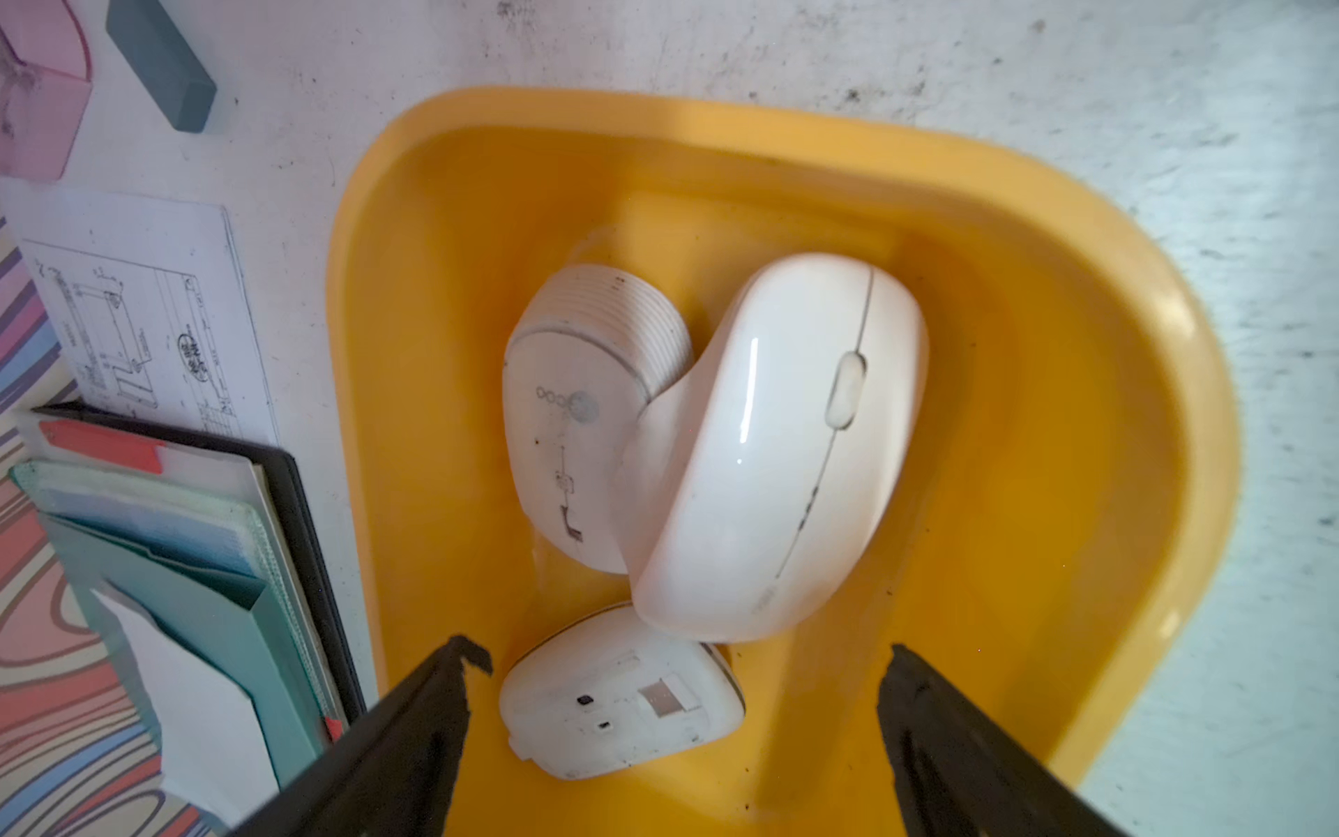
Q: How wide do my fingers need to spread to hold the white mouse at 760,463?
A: Around 6 cm
